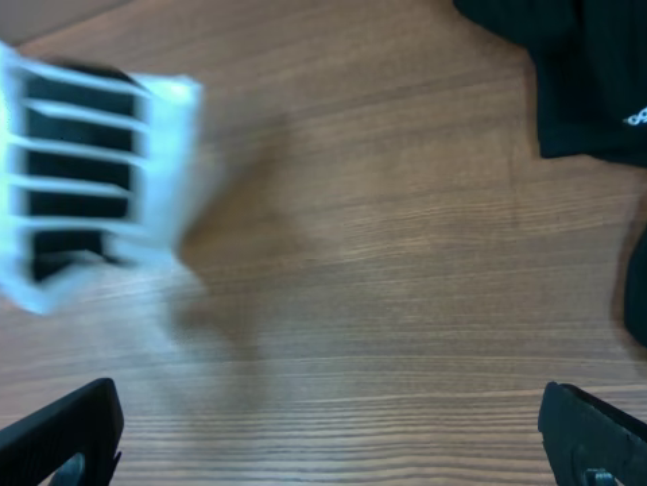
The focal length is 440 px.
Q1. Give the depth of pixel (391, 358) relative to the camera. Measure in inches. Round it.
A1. 15

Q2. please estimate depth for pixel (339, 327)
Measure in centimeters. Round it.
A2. 39

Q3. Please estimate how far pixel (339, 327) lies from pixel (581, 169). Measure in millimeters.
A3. 244

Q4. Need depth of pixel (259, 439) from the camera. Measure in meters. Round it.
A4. 0.39

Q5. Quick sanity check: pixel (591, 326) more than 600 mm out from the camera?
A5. No

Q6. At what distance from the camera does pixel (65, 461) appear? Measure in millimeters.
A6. 77

